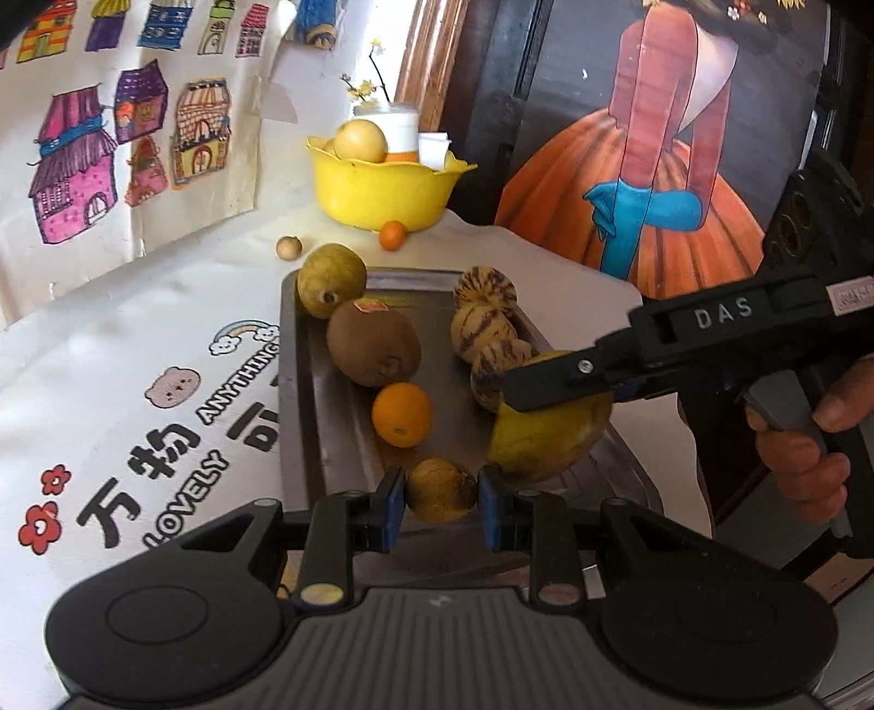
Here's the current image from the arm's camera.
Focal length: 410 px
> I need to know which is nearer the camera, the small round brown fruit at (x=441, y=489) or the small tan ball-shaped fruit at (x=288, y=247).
Looks like the small round brown fruit.
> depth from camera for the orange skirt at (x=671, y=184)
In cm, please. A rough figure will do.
Close to 64 cm.
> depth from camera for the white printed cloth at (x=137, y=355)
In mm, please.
Its depth is about 224 mm.
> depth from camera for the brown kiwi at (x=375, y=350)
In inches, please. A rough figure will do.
9 in from the camera.
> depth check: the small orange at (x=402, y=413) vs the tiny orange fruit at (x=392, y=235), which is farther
The more distant is the tiny orange fruit.
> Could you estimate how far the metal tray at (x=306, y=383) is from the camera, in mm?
I'd say 239 mm.
